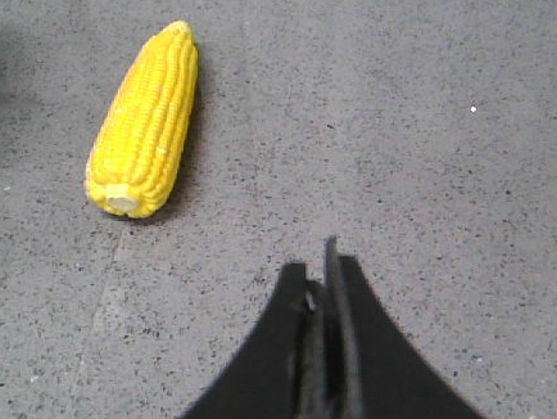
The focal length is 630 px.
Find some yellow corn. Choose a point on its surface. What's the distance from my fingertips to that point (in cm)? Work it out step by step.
Where the fingertips would meet: pixel (325, 308), depth ≈ 11.7 cm
Yellow corn: pixel (131, 169), depth ≈ 35.6 cm
Forward = object depth - fingertip depth = 35.6 - 11.7 = 23.9 cm
Right of the fingertips ≈ -10.3 cm
Down from the fingertips ≈ -1.3 cm
Total distance = √(forward² + right² + down²) = √(23.9² + (-10.3)² + (-1.3)²) = 26.1 cm
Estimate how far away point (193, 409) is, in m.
0.071
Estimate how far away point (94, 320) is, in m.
0.334
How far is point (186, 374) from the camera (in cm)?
31.3
